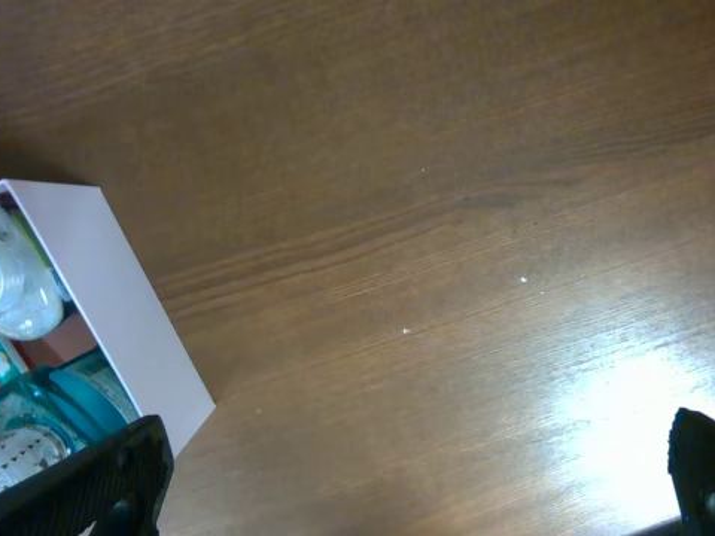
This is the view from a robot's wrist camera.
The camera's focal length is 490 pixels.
<question>Tell me the sideways distance I'd have to cover to line up with the container at pixel (140, 328). Answer in a sentence.</question>
<answer>The left/right gap between the gripper fingers and the container at pixel (140, 328) measures 17.8 centimeters to the left.</answer>
<question>How far ahead of the fingertips, along the gripper's axis, is the container at pixel (140, 328)? Answer in a sentence.</question>
<answer>The forward offset of the container at pixel (140, 328) from the gripper's fingertips along the tool axis is 20.4 centimeters.</answer>
